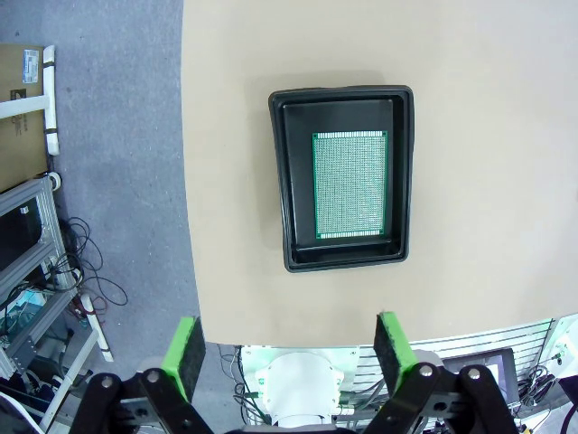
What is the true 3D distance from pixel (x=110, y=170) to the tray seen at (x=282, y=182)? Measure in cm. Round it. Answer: 122
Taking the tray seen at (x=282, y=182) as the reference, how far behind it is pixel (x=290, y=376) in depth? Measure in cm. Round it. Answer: 26
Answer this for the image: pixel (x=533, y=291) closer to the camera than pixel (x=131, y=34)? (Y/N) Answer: Y
